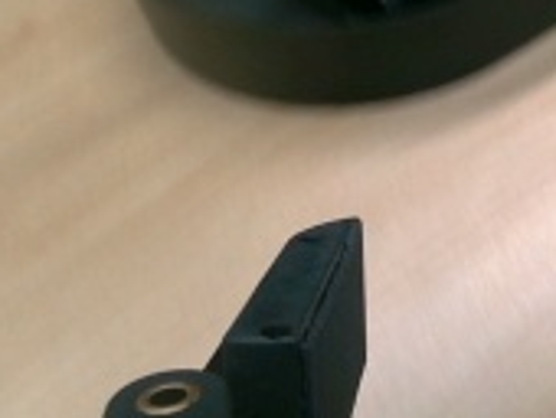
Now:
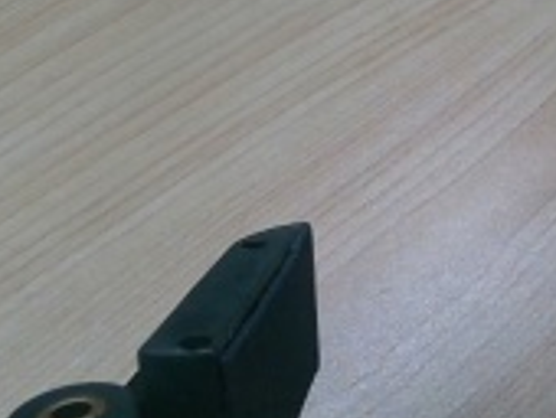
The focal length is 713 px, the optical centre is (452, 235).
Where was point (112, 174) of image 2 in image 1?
hidden
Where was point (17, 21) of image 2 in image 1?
[66, 202]
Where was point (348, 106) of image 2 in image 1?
[396, 335]
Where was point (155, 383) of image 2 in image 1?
on the gripper
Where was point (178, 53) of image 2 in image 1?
[223, 254]
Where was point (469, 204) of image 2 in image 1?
out of view
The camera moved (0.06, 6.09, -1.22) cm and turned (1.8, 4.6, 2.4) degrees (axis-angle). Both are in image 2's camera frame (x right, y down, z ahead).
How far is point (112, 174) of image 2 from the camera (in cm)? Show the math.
Same point in image 1: hidden, so can't triangulate
Depth by eye ~ 16.1 cm
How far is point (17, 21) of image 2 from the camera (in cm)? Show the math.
Same point in image 1: (66, 202)
Lens distortion: small
With the camera's turn undone = (66, 202) rotated by (-1.8, -4.6, -2.4) degrees = (-12, 242)
Shift in y = 242 - 21 = 221 px
Pixels from centre = 242 - 235 = 7 px
Depth = (focal length * move down - pixels from centre * move ahead) / shift = (713 * 6.09 - 7 * (-1.22)) / 221 = (4342.17 - (-8.54)) / 221 = 4350.71 / 221 = 19.7 cm
